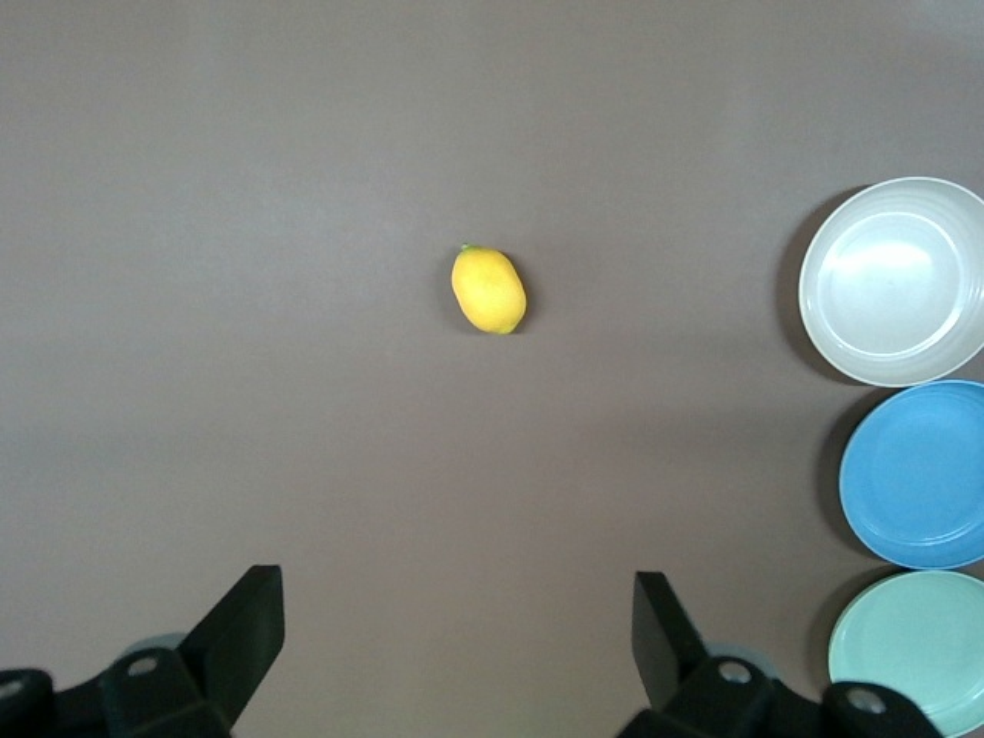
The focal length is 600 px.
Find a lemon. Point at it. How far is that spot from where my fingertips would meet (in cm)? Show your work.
Where the fingertips would meet: at (459, 601), depth ~ 16.4 cm
Lemon: at (486, 285), depth ~ 54.4 cm
Ahead = object depth - fingertip depth = 54.4 - 16.4 = 38.0 cm
Right of the fingertips ~ 0.1 cm
Down from the fingertips ~ -14.5 cm
Straight-line distance = sqrt(ahead**2 + right**2 + down**2) = sqrt(38.0**2 + 0.1**2 + (-14.5)**2) = 40.7 cm
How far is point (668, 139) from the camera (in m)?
0.57
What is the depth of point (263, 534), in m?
0.64
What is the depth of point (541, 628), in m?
0.65
